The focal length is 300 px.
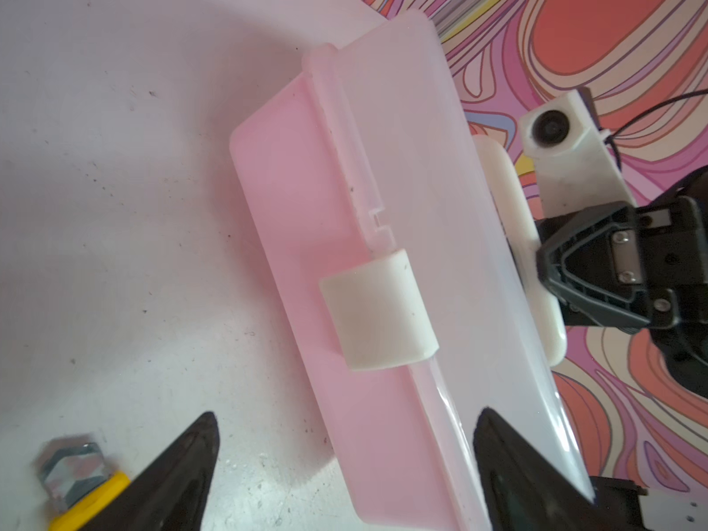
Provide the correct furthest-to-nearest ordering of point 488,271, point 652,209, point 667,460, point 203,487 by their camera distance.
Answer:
point 667,460
point 652,209
point 488,271
point 203,487

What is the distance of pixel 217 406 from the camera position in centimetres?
18.1

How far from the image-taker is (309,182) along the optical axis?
0.157 meters

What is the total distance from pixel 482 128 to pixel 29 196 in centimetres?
70.6

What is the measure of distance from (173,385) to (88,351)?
0.044m

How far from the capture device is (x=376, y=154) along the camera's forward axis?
0.140 metres

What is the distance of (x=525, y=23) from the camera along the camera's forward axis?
0.560 metres

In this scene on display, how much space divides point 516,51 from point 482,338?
654mm

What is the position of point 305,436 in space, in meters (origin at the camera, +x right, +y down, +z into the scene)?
(-0.036, 0.118, 0.219)

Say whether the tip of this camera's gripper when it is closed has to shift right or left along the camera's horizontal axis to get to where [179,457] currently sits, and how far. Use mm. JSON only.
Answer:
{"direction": "left", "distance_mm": 39}

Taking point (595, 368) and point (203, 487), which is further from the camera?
point (595, 368)

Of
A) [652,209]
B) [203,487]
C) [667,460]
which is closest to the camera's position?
[203,487]

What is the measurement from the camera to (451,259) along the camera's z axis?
0.138m

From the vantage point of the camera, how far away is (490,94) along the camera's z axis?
618 mm

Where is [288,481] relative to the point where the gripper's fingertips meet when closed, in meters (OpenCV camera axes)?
(-0.041, 0.089, 0.109)

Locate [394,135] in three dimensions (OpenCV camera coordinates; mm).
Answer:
(19, -57, 139)

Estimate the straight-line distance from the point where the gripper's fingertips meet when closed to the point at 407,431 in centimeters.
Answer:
7.8

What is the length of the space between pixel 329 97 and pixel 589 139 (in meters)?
0.171

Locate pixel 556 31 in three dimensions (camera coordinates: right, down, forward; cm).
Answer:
(36.2, -39.3, 53.5)

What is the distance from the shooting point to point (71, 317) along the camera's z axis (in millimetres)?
142

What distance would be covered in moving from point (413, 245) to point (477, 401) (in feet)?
0.257

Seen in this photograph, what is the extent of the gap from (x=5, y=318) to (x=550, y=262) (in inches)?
9.98

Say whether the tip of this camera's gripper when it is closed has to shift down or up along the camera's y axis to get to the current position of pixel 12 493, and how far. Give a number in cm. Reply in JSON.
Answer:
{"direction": "down", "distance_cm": 3.8}

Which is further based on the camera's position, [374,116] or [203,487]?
[374,116]

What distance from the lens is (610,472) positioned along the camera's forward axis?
633 mm

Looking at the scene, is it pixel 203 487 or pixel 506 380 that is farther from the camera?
pixel 506 380

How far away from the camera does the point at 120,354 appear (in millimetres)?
153
